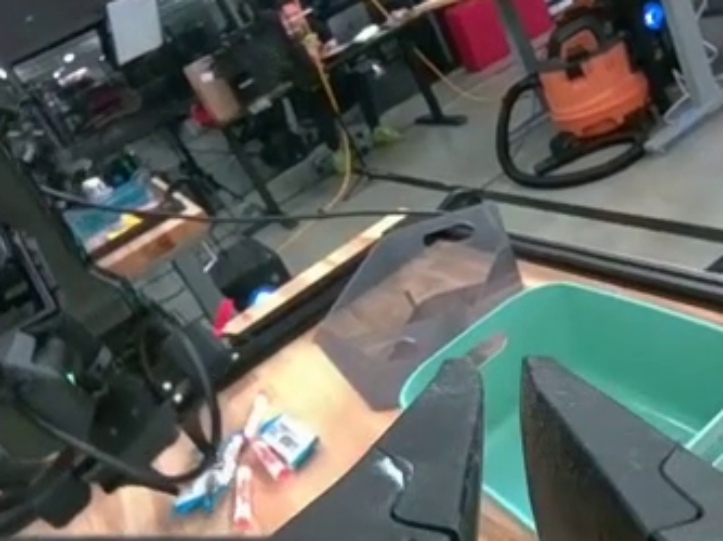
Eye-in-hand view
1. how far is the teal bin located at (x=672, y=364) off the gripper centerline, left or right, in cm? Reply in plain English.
12.4 centimeters to the right.
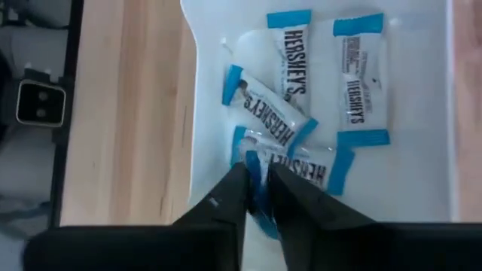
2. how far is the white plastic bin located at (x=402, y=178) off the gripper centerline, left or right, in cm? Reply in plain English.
10.5 centimeters to the right.
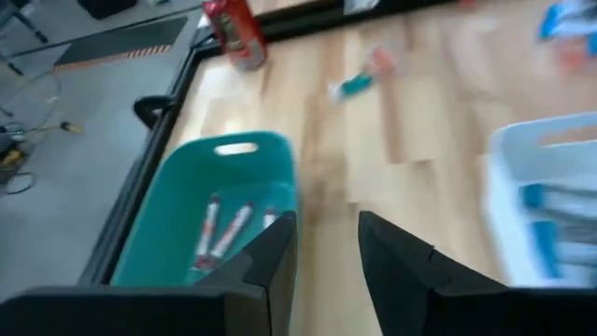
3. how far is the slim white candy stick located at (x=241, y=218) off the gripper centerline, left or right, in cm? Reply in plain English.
7.6 centimeters to the left.
